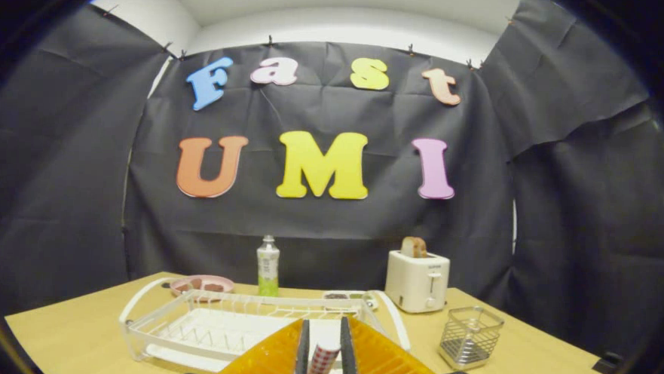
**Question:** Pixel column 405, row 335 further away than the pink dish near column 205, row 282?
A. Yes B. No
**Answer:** B.

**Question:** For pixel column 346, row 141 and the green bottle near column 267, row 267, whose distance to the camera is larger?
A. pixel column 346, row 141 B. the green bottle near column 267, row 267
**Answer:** A.

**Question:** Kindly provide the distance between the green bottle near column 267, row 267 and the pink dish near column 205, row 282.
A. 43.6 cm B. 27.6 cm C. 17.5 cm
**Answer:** B.

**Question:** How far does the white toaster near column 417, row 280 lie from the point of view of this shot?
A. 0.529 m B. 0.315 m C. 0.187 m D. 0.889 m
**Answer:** A.

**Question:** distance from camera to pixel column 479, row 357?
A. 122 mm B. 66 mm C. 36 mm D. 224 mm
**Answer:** D.

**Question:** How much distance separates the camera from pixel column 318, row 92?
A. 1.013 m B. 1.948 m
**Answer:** A.

